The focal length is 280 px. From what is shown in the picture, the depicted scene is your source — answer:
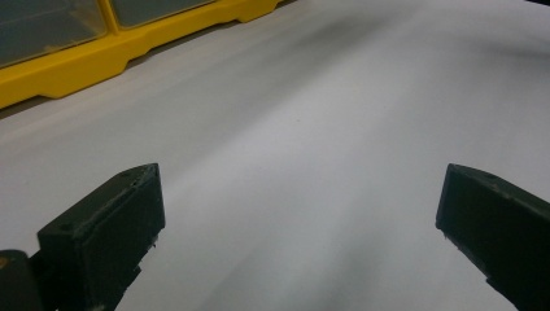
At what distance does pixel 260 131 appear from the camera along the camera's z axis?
0.649 feet

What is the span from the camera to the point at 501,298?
0.441ft

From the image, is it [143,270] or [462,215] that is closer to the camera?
[462,215]

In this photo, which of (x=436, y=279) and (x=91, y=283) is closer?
(x=91, y=283)

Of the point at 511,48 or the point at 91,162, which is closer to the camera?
the point at 91,162

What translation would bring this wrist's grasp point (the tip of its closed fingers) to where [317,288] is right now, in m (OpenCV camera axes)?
(0.010, 0.055, 0.018)

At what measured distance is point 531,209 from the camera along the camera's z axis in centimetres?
6.2

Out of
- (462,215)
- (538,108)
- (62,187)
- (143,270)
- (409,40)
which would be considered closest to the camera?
(462,215)

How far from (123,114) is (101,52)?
52 millimetres

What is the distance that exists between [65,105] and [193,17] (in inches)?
5.17

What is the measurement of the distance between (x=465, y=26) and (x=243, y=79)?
12.12 inches

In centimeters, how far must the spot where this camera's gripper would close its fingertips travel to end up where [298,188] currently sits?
5.6

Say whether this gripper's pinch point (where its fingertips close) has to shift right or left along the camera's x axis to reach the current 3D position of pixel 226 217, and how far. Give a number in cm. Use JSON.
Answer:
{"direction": "left", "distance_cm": 3.6}

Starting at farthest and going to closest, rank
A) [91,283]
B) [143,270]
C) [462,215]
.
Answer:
[143,270], [462,215], [91,283]

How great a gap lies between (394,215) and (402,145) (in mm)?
61

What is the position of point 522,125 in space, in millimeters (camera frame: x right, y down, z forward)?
(201, -25, 227)

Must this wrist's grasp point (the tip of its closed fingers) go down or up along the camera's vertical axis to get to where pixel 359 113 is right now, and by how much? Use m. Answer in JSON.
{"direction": "up", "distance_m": 0.040}

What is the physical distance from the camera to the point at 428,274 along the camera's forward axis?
13.9 centimetres

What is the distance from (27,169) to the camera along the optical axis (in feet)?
0.531

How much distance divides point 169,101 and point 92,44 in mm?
68

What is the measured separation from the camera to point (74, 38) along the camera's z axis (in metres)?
0.198

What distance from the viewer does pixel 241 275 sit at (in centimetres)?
13.3

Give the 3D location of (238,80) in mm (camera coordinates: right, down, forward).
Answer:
(-31, -63, 236)

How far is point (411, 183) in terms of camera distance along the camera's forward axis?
0.582 feet

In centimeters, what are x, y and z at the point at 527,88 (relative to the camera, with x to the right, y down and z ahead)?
(23.9, -6.3, 26.4)

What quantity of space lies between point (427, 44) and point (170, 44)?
27.3 centimetres

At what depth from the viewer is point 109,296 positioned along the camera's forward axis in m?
0.063
